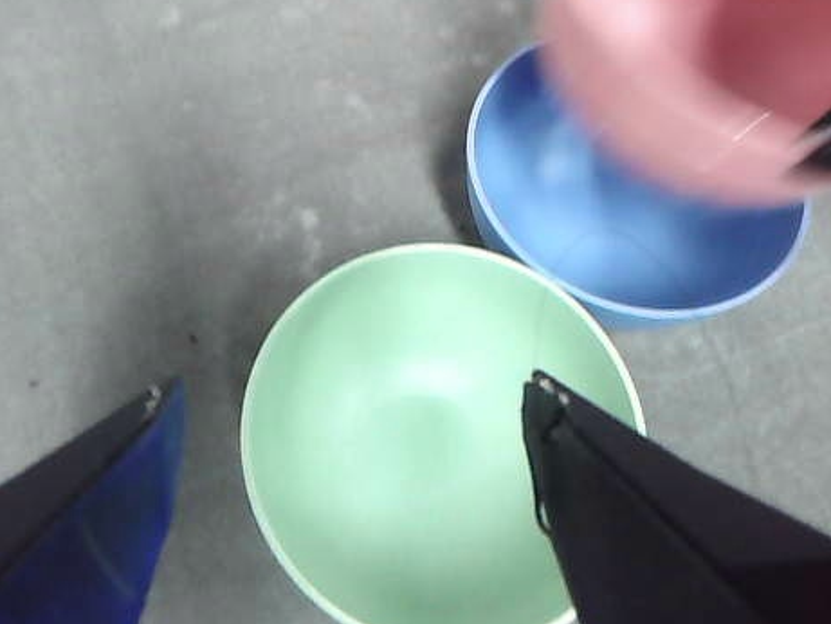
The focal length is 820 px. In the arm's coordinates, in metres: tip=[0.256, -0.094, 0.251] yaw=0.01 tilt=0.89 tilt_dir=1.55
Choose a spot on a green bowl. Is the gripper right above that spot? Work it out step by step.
Green bowl: at (384, 464)
Where the gripper would land: (344, 578)
Error right in the picture ≈ 0.019 m
Error up in the picture ≈ 0.052 m
Picture right, in the arm's axes = (cos(yaw), sin(yaw)) = (cos(0.01), sin(0.01)) = (1.000, 0.010)
Picture up, in the arm's axes = (-sin(yaw), cos(yaw)) = (-0.010, 1.000)
Move = error right · picture right + error up · picture up = 0.019 · (1.000, 0.010) + 0.052 · (-0.010, 1.000) = (0.018, 0.052) m
Goal = tip + move = (0.256, -0.094) + (0.018, 0.052) = (0.274, -0.042) m
Length of the move = √(0.018² + 0.052²) = 0.055 m
Lined up (within 0.02 m)? 0.055 ≥ 0.02, so no
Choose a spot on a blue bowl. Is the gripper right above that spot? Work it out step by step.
Blue bowl: at (649, 256)
Where the gripper would land: (344, 578)
Error right in the picture ≈ 0.153 m
Error up in the picture ≈ 0.153 m
Picture right, in the arm's axes = (cos(yaw), sin(yaw)) = (cos(0.01), sin(0.01)) = (1.000, 0.010)
Picture up, in the arm's axes = (-sin(yaw), cos(yaw)) = (-0.010, 1.000)
Move = error right · picture right + error up · picture up = 0.153 · (1.000, 0.010) + 0.153 · (-0.010, 1.000) = (0.151, 0.155) m
Goal = tip + move = (0.256, -0.094) + (0.151, 0.155) = (0.407, 0.061) m
Length of the move = √(0.151² + 0.155²) = 0.216 m
Lined up (within 0.02 m)? 0.216 ≥ 0.02, so no
